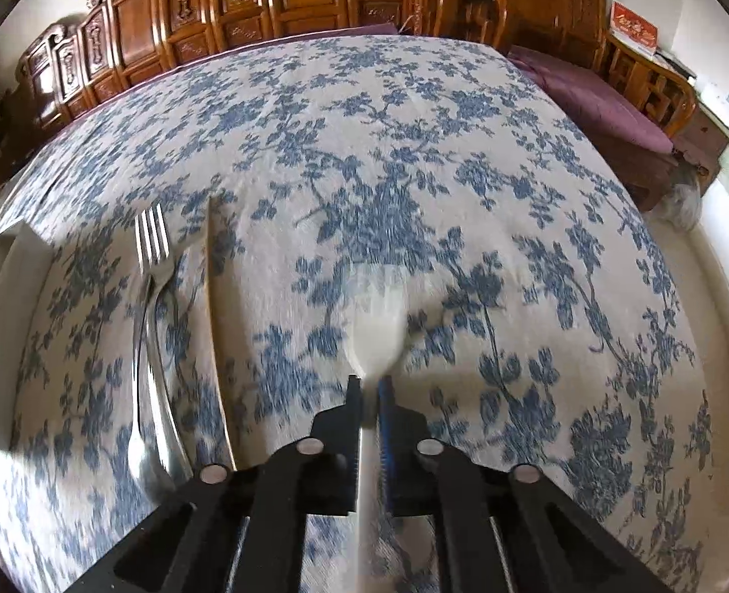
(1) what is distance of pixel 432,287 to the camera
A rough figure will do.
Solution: Around 15 cm
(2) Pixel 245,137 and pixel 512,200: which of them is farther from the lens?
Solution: Pixel 245,137
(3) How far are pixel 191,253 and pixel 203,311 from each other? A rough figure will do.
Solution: Around 4 cm
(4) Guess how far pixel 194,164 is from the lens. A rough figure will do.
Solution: Around 22 cm
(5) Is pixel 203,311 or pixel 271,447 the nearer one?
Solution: Pixel 271,447
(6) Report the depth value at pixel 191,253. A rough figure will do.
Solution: Around 17 cm
